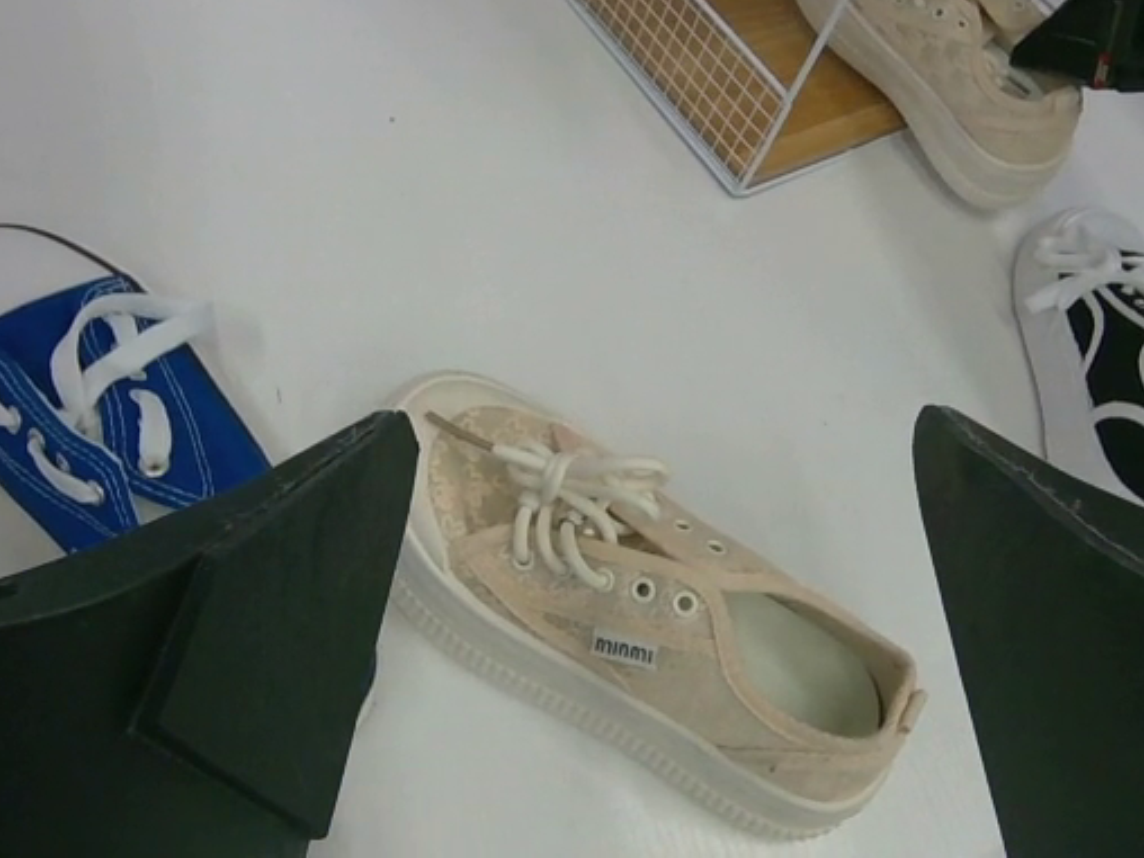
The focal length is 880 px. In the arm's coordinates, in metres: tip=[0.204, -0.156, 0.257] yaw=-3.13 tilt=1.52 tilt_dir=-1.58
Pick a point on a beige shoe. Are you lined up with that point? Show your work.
Beige shoe: pixel (557, 575)
Going straight down, the gripper lands at: (472, 732)
Gap right in the picture ≈ 0.018 m
Gap up in the picture ≈ 0.044 m
Picture right, in the arm's axes = (cos(yaw), sin(yaw)) = (cos(-3.13), sin(-3.13)) = (-1.000, -0.012)
Picture up, in the arm's axes = (-sin(yaw), cos(yaw)) = (0.012, -1.000)
Move = gap right * picture right + gap up * picture up = 0.018 * (-1.000, -0.012) + 0.044 * (0.012, -1.000) = (-0.017, -0.044) m
Target = tip + move = (0.204, -0.156) + (-0.017, -0.044) = (0.187, -0.200) m
Length of the move = sqrt((-0.017)^2 + (-0.044)^2) = 0.047 m
Lined up (within 0.02 m)? 0.047 >= 0.02, so no
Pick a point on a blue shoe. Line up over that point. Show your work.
Blue shoe: pixel (66, 374)
Going straight down, the gripper lands at: (472, 732)
Gap right in the picture ≈ -0.162 m
Gap up in the picture ≈ 0.092 m
Picture right, in the arm's axes = (cos(yaw), sin(yaw)) = (cos(-3.13), sin(-3.13)) = (-1.000, -0.012)
Picture up, in the arm's axes = (-sin(yaw), cos(yaw)) = (0.012, -1.000)
Move = gap right * picture right + gap up * picture up = -0.162 * (-1.000, -0.012) + 0.092 * (0.012, -1.000) = (0.163, -0.090) m
Target = tip + move = (0.204, -0.156) + (0.163, -0.090) = (0.367, -0.246) m
Length of the move = sqrt(0.163^2 + (-0.090)^2) = 0.186 m
Already lined up (within 0.02 m)? 0.186 >= 0.02, so no
